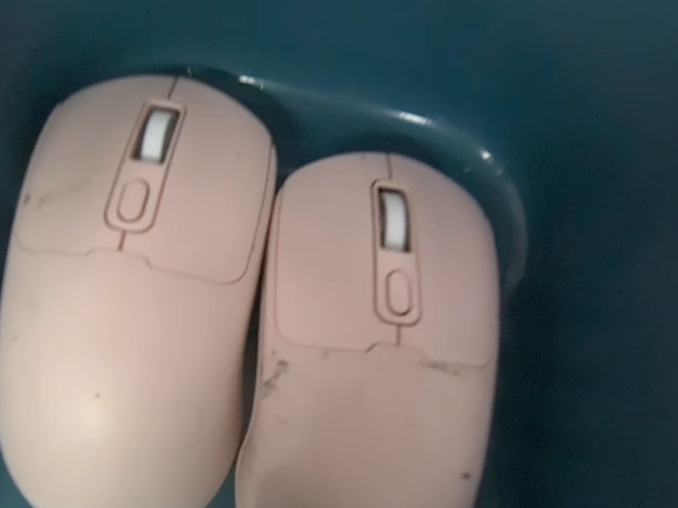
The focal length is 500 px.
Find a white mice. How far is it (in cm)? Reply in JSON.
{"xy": [147, 189], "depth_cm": 10.9}
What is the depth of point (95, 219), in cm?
10.6
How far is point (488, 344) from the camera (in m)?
0.11
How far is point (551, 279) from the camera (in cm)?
14.0
